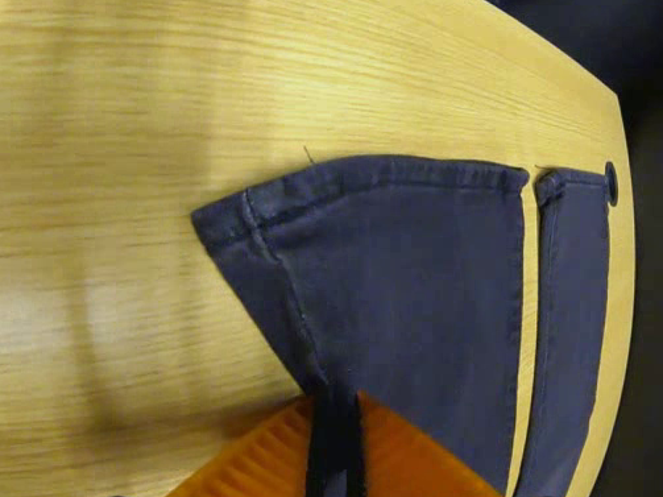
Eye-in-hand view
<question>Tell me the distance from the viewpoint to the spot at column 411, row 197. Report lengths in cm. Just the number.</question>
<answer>18.1</answer>
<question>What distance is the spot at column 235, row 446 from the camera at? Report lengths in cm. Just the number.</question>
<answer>11.0</answer>
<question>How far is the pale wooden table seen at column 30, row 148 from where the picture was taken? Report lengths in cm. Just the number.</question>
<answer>9.4</answer>
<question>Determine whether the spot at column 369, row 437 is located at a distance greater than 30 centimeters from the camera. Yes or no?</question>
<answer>No.</answer>
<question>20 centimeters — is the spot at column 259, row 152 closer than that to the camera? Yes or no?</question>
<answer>Yes.</answer>
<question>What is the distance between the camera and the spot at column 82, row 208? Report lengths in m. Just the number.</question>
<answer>0.105</answer>
